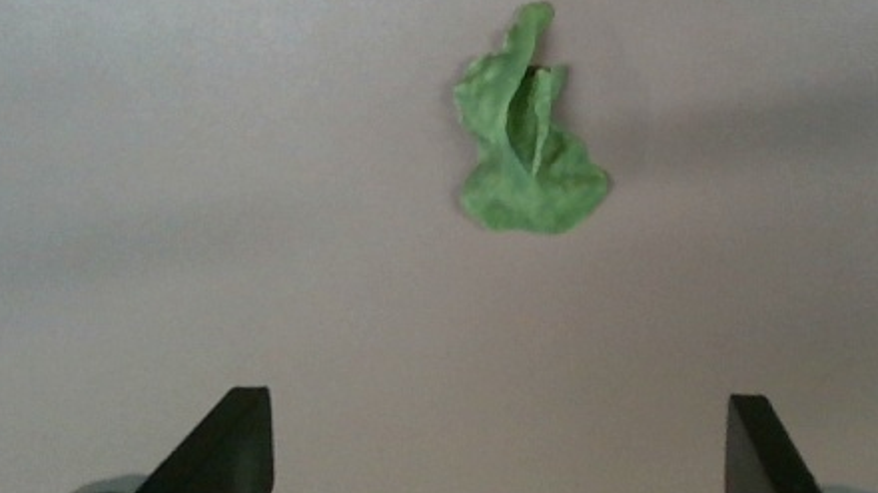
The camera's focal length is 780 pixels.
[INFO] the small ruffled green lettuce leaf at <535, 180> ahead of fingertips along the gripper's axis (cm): 22.8
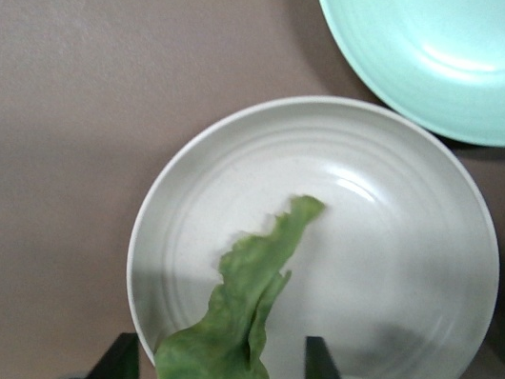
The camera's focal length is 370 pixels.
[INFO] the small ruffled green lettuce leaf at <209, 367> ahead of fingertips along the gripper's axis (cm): 2.9
